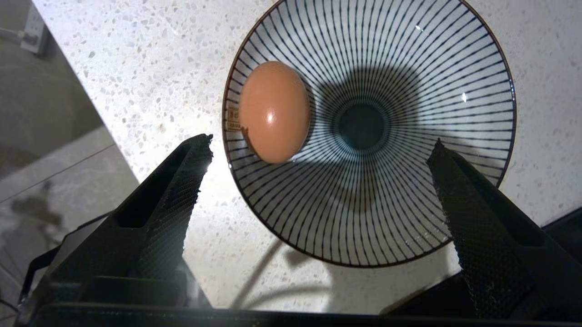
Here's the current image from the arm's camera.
> Estimate the distance from the camera to the spot at (378,126). Measure in millimeters. A rough figure will do. Return JSON.
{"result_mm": 207}
> The spot at (563,20) and the egg: which of them is farther from the lens? Return JSON.
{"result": "spot at (563,20)"}
> How far is the spot at (545,195) from where the picture was taken (millimeters)? A rough figure will do. Return JSON.
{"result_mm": 221}
